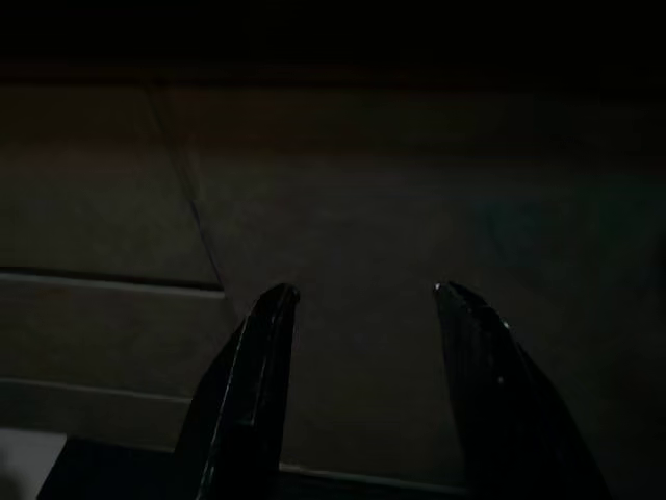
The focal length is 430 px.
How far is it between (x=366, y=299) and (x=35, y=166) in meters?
0.24

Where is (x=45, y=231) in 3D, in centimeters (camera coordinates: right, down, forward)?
(-21.2, -1.0, 30.5)

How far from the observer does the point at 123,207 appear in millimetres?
282

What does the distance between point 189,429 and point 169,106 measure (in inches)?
7.65

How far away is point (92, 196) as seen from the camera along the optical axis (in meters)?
0.28

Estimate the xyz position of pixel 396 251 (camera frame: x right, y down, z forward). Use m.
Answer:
(0.040, 0.004, 0.289)

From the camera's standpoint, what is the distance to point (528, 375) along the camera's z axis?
76 mm

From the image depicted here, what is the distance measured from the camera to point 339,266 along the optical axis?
0.31 meters

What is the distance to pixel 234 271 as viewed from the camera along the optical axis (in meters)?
0.32

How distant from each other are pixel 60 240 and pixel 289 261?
0.560 ft

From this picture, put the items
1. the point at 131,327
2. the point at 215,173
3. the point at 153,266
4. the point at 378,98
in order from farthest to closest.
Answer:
the point at 131,327, the point at 153,266, the point at 215,173, the point at 378,98

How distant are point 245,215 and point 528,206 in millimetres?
175

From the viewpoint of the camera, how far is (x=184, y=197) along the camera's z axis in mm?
270

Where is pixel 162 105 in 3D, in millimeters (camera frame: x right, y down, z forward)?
(-91, -73, 219)

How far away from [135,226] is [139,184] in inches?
1.64

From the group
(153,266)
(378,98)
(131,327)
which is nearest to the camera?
(378,98)

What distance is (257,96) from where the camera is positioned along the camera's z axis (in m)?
0.21

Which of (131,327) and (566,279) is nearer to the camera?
(566,279)

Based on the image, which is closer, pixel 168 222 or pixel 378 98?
pixel 378 98

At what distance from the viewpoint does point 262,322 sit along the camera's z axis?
8.9cm

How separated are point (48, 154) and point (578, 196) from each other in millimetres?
311

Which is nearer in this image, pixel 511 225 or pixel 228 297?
pixel 511 225

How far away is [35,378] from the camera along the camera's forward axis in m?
0.50
